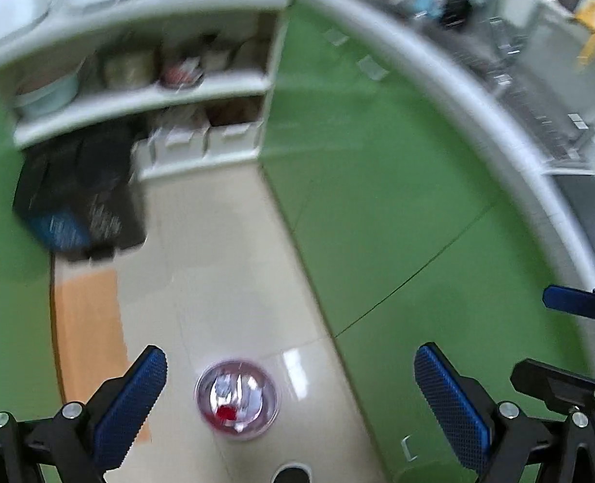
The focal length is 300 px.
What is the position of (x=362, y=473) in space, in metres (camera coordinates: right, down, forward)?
(0.218, 0.737, 0.726)

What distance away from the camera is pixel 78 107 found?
0.739 m

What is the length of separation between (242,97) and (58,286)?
3.534ft

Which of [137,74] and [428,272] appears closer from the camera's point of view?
[428,272]

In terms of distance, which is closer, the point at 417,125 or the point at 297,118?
the point at 417,125

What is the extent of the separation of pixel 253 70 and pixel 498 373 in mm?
1165

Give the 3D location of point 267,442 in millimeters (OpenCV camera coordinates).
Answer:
(-87, 598, 740)

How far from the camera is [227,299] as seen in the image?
0.963m

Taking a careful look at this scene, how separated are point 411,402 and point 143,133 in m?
1.212

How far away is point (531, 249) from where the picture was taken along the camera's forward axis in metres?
0.276

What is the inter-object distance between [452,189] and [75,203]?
0.892 metres

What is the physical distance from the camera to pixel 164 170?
3.591ft

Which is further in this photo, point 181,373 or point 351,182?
point 181,373

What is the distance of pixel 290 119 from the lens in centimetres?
86.4

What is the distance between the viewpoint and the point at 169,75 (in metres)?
0.825

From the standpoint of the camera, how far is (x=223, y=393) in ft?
2.475

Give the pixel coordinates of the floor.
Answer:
(201,290)

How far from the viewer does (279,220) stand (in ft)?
3.849

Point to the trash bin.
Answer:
[238,404]
